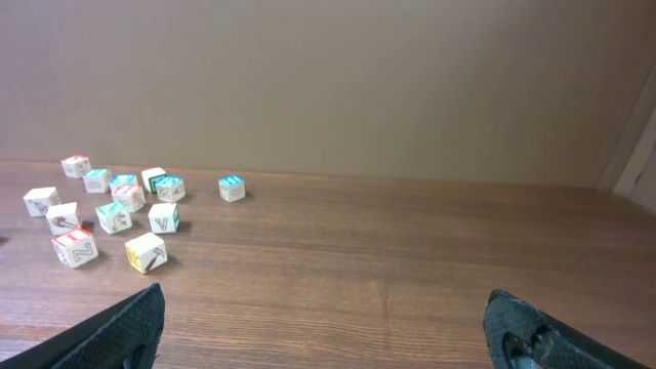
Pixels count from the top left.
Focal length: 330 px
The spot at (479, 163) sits 0.631 m from the camera.
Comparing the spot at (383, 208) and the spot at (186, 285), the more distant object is the spot at (383, 208).
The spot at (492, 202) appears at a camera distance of 0.571 m.
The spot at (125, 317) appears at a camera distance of 0.077 m.
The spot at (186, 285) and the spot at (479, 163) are 0.542 m apart.
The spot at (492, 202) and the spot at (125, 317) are 0.597 m apart.
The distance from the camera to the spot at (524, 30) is 0.531 m.
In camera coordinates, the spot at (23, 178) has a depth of 0.572 m.
